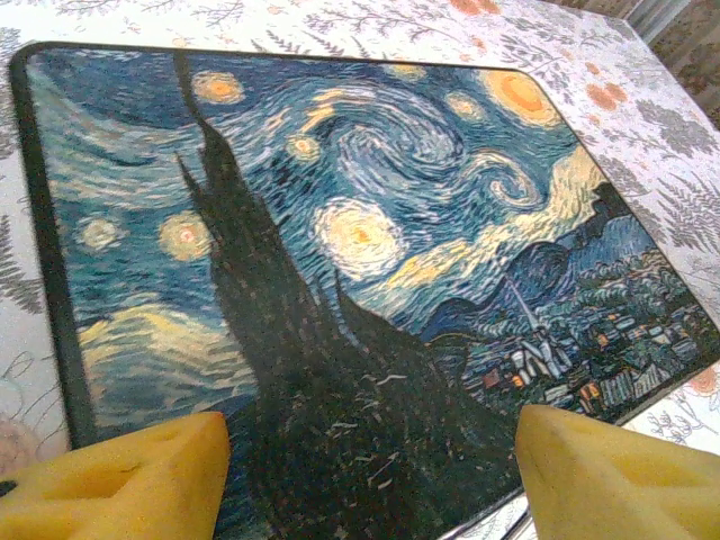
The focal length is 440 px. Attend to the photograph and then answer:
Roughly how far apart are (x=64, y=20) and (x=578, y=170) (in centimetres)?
29.9

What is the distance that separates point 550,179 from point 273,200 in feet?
0.438

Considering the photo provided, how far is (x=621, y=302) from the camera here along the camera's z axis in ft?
0.587

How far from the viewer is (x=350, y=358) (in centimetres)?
12.3

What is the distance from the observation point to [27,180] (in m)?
0.115

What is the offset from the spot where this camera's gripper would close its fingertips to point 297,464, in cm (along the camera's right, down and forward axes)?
(-1.8, 1.1, 1.0)

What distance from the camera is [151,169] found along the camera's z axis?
128 mm

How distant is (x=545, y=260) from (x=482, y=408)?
0.237ft

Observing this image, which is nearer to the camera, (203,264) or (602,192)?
(203,264)

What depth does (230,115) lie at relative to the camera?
0.149 meters

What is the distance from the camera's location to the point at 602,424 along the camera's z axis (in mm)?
80

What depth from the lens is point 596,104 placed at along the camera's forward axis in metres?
0.466

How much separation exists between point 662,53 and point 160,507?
848 mm

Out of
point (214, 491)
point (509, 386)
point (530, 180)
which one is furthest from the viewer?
point (530, 180)

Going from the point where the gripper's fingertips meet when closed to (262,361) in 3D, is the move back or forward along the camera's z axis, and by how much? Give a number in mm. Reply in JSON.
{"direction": "forward", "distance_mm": 19}

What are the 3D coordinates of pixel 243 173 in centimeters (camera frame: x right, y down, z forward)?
(-3.8, -3.1, 13.9)

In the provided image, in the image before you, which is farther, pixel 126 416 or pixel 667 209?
pixel 667 209

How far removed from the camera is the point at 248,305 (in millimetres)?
119

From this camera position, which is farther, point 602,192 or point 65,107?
point 602,192

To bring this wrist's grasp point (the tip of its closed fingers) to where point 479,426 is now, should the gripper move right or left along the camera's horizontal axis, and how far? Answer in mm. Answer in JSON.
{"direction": "right", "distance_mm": 32}

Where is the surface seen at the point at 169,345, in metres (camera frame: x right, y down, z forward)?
(-0.048, 0.018, 0.107)

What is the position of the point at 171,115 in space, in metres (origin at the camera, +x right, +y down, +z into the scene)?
(-0.062, -0.050, 0.140)

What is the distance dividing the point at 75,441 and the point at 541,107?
0.804 feet

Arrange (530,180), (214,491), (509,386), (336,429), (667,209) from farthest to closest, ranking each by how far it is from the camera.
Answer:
(667,209) → (530,180) → (509,386) → (336,429) → (214,491)

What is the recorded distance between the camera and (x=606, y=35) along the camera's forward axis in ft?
1.903

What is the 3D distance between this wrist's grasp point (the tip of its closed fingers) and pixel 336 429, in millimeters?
21
